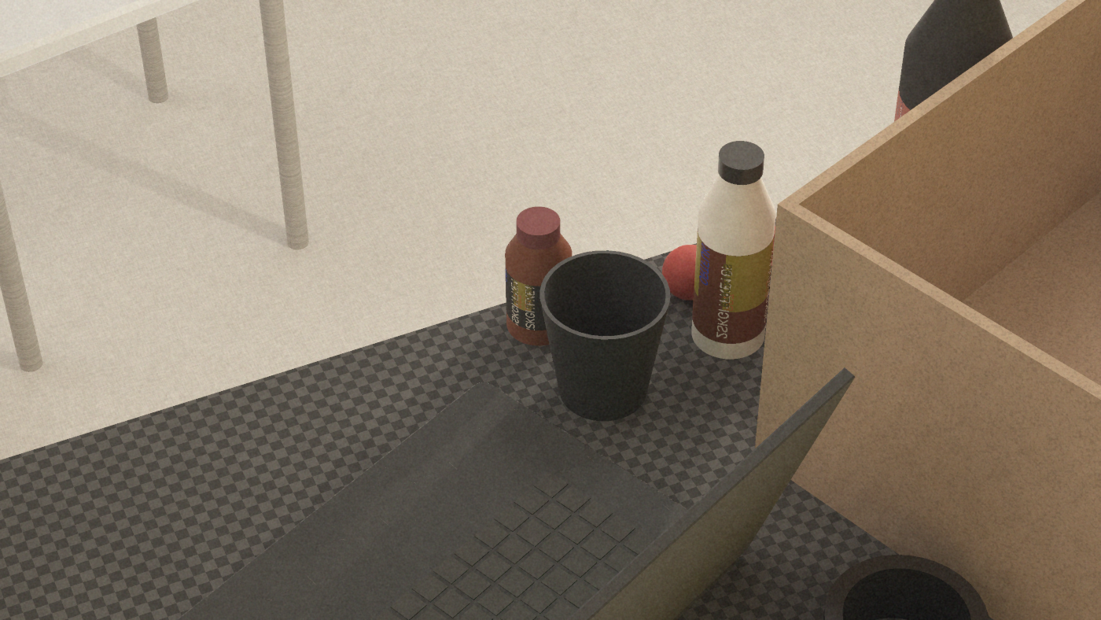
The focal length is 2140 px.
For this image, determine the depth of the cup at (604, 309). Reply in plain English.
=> 1.46m, roughly.
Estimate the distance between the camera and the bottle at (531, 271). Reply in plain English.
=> It's about 1.46m away.
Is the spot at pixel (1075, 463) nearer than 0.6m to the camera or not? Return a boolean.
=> False
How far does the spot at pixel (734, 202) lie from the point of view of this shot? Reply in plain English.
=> 1.41m.
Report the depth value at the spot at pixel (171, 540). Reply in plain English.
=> Roughly 1.37m.
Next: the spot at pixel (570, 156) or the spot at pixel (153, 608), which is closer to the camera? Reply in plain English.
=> The spot at pixel (153, 608), I think.
